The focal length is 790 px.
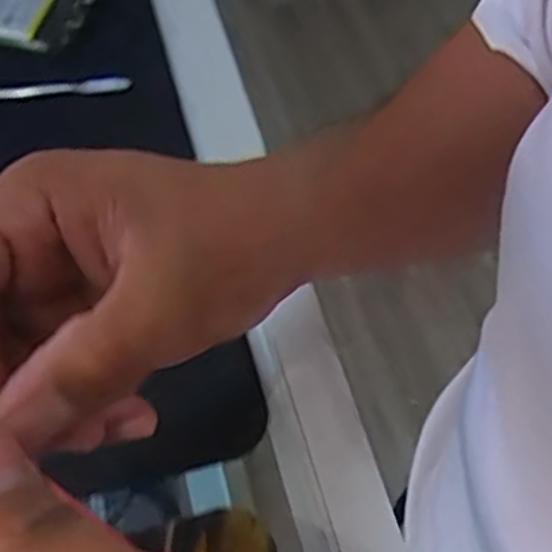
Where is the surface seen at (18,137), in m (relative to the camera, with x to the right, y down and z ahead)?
(-0.141, -0.074, 0.443)

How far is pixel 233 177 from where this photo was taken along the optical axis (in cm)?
26.6

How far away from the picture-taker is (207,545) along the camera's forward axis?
29.5 cm

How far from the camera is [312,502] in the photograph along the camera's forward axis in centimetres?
31.1

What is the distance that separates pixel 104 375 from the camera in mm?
198

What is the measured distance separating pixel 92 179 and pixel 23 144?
24.2 cm

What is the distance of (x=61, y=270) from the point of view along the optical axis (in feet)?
0.75

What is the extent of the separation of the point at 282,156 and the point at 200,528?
0.477 feet

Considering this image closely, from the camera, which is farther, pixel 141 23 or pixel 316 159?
pixel 141 23

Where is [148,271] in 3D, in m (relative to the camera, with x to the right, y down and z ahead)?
(-0.034, -0.001, 0.212)

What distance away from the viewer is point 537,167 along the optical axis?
25.7cm

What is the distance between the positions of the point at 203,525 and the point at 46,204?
14.7cm

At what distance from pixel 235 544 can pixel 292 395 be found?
0.07 m

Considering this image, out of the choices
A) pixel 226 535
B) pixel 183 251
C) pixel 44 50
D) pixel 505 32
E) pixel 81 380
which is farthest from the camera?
pixel 44 50

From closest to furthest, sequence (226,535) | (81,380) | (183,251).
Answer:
(81,380), (183,251), (226,535)

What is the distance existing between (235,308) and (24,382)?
0.213ft

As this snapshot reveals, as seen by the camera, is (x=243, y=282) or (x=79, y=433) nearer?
(x=79, y=433)

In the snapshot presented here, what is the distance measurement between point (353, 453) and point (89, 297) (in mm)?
141

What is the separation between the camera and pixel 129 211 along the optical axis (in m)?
0.22

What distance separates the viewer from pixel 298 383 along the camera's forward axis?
339 mm

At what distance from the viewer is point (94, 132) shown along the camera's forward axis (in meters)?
0.45

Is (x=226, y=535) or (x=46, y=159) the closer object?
(x=46, y=159)

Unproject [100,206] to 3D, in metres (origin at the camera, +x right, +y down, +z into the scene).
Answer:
(-0.049, -0.019, 0.222)
